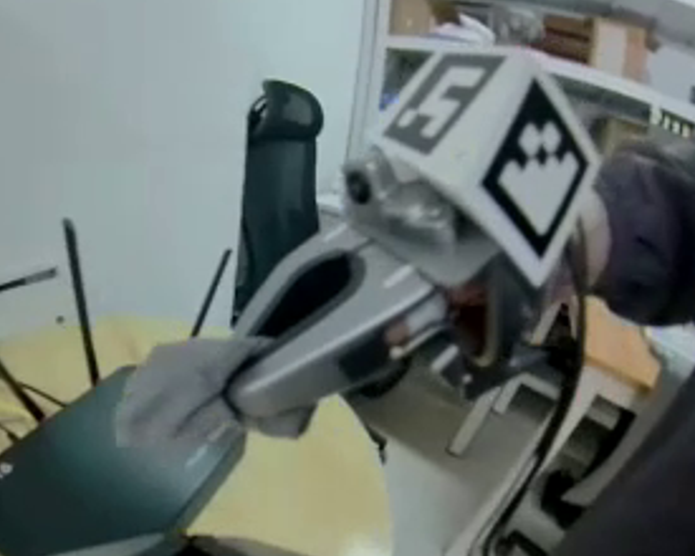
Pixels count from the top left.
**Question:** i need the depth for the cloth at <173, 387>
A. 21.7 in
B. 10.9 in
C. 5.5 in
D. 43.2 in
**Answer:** C. 5.5 in

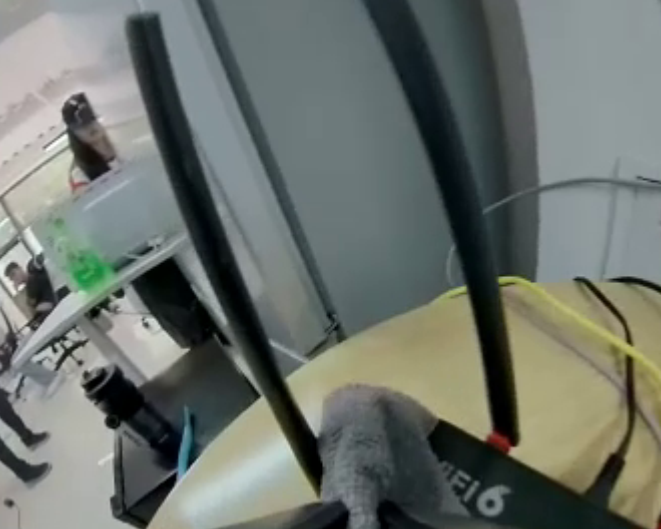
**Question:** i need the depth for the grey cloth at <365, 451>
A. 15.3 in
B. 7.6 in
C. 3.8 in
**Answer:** C. 3.8 in

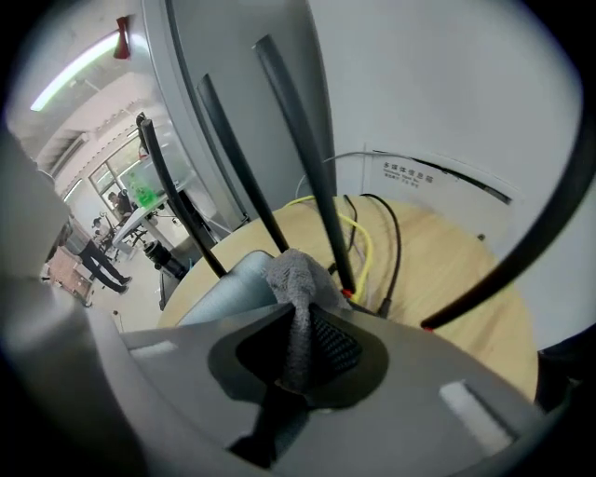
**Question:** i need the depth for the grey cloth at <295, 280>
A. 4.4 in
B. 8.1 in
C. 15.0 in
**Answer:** A. 4.4 in

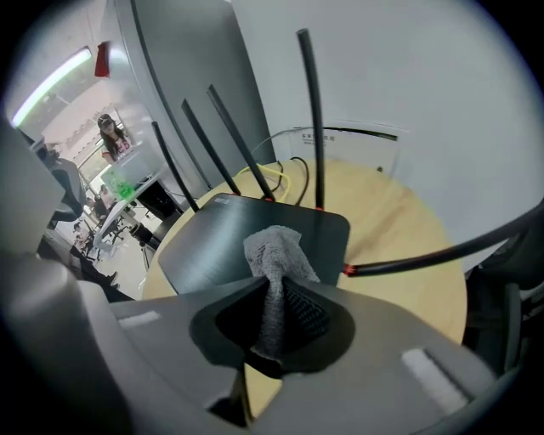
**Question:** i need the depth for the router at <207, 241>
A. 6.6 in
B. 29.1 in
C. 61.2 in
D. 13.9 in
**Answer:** A. 6.6 in

